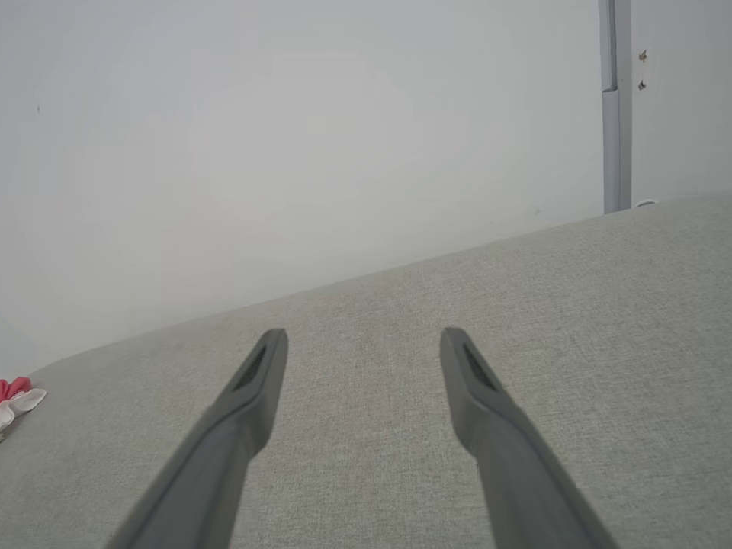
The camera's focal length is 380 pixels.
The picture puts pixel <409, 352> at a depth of thirty centimetres.
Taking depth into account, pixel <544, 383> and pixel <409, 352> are ten centimetres apart.
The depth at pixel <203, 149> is fifty-six centimetres.
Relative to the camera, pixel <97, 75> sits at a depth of fifty-one centimetres.
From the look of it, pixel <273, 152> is fifty-six centimetres from the camera.
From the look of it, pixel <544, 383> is twenty-four centimetres from the camera.
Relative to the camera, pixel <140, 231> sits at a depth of sixty-two centimetres.
